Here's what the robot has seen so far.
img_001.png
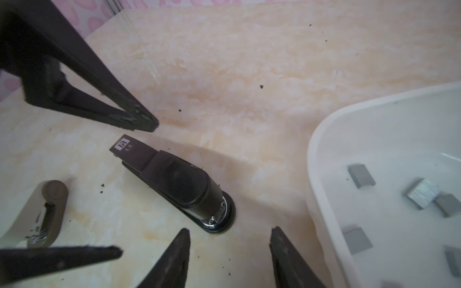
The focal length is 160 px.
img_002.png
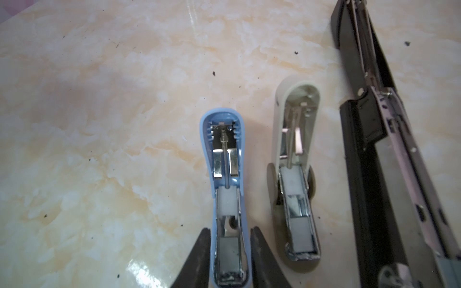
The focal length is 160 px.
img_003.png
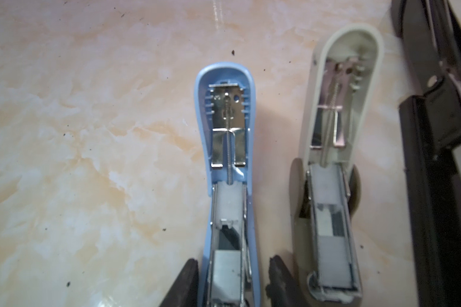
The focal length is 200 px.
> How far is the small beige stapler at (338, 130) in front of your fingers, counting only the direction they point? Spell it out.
Twenty-five millimetres.
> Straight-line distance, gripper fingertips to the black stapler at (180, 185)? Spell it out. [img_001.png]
Forty-three millimetres.
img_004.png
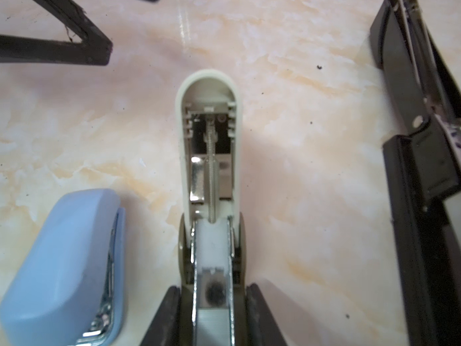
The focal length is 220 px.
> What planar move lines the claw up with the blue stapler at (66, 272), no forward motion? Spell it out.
Left: forty-seven millimetres / up: twenty-six millimetres.
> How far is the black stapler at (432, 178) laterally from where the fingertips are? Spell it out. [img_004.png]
Right: one hundred seven millimetres.
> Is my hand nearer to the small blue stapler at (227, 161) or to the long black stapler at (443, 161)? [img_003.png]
The small blue stapler.
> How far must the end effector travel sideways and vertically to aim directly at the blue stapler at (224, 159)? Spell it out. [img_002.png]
Left: one millimetre / up: thirty millimetres.
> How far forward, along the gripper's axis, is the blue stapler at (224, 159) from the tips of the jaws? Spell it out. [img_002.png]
Thirty millimetres.
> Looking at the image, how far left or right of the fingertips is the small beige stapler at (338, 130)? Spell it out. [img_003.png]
Right: fifty millimetres.
